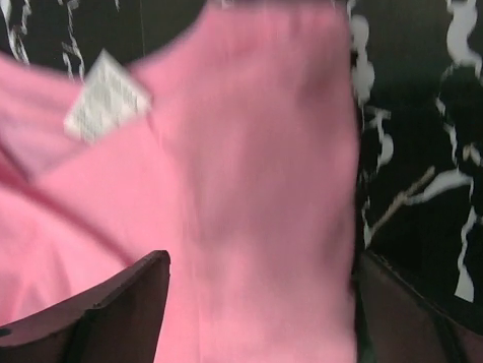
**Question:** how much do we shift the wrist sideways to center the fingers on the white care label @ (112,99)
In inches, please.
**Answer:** 2.7 inches to the left to line up with the white care label @ (112,99).

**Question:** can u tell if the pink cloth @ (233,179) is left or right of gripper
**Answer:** I'm going with left.

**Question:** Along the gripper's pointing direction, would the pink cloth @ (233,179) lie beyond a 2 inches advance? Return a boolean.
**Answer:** false

